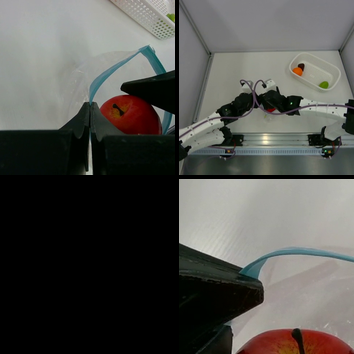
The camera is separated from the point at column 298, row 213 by 31.2 cm.
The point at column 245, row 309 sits 13.7 cm from the camera.
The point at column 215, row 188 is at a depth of 33.6 cm.
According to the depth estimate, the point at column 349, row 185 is 30.5 cm from the camera.
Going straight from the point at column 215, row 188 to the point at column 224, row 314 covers 23.7 cm.
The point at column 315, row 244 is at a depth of 30.3 cm.
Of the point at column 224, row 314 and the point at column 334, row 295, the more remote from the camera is the point at column 334, row 295.
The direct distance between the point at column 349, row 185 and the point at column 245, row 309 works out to 22.4 cm.
